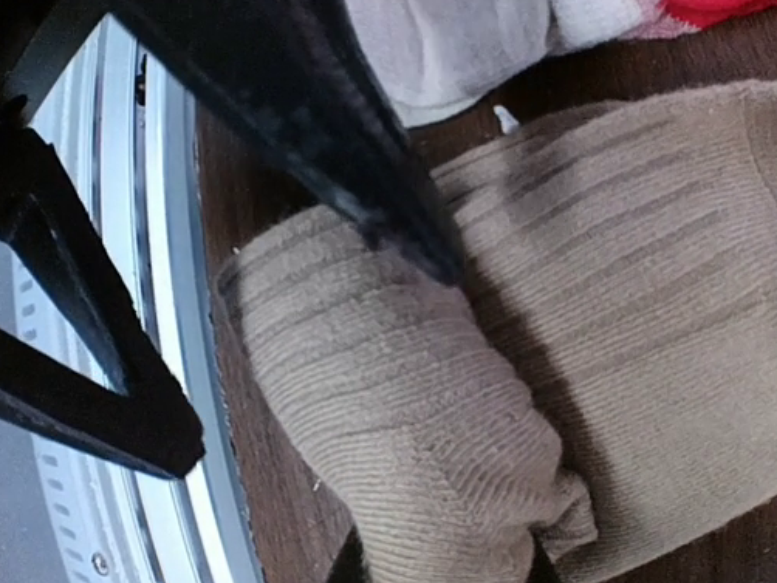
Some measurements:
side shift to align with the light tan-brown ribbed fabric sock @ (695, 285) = 4 cm right
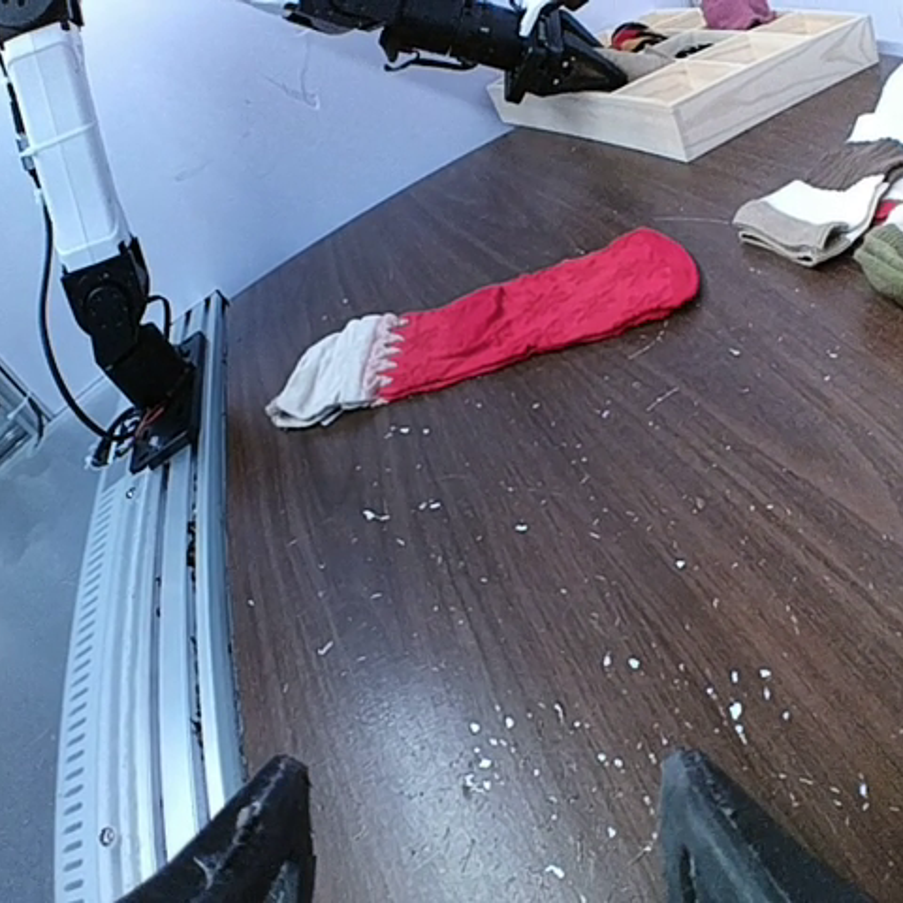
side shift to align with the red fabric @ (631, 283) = 8 cm right
